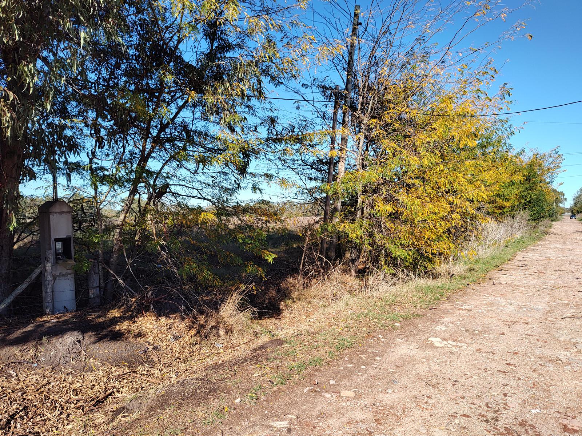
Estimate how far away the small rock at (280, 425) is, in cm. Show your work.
Endpoints: (269, 424), (289, 423)
True size ≈ 17.1 cm
Apparent size = √((289 - 269)² + (424 - 423)²) = 20 px
Focal length ≈ 370 px
Depth = focal length × true size / apparent size = 370 × 17.1 / 20 = 316.4 cm
